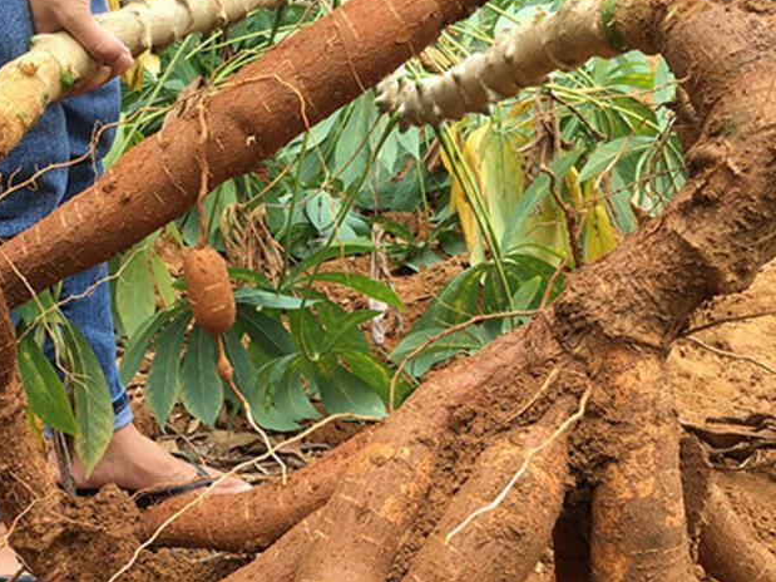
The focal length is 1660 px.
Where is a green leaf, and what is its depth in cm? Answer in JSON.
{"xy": [89, 399], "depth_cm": 166.6}
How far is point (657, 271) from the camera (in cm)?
125.0
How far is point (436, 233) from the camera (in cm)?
253.0
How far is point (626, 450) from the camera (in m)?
1.252
